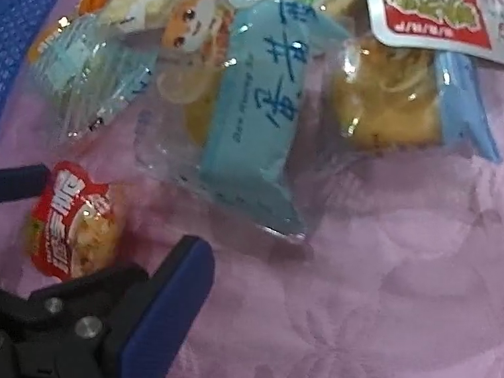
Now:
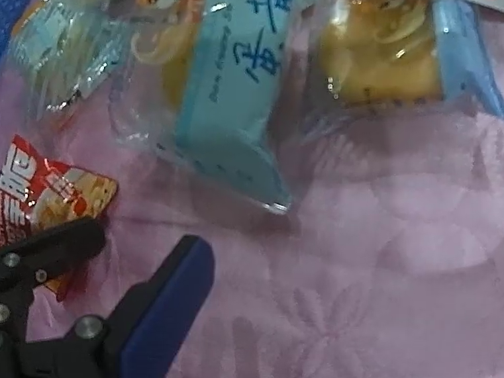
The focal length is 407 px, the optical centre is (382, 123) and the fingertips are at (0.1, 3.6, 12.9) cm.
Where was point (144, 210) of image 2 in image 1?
[166, 235]
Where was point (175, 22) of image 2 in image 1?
[200, 66]
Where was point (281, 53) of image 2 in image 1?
[299, 100]
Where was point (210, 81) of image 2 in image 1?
[234, 122]
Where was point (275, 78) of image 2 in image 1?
[293, 123]
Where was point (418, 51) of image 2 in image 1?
[421, 100]
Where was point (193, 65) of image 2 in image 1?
[217, 106]
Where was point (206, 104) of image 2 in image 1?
[230, 143]
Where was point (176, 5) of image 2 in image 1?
[201, 50]
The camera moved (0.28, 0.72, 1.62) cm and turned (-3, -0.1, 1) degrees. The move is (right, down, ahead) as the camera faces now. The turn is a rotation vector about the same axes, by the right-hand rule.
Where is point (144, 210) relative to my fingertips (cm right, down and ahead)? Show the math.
In image 1: (166, 235)
Lens distortion: too large to triangulate
Estimated depth ≈ 14.0 cm
Right of the camera ≈ -9.6 cm
Down from the camera ≈ 3.5 cm
From the fingertips = (right, down, depth) − fingertips = (-9.6, 3.5, 14.0) − (0.1, 3.6, 12.9) = (-9.7, -0.1, 1.1) cm
Between the fingers? no
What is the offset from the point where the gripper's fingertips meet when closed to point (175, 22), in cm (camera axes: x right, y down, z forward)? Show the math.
In image 1: (200, 66)
Lens distortion: too large to triangulate
Estimated depth ≈ 12.5 cm
Right of the camera ≈ -7.2 cm
Down from the camera ≈ -3.5 cm
From the fingertips = (right, down, depth) − fingertips = (-7.2, -3.5, 12.5) − (0.1, 3.6, 12.9) = (-7.3, -7.1, -0.4) cm
Between the fingers? no
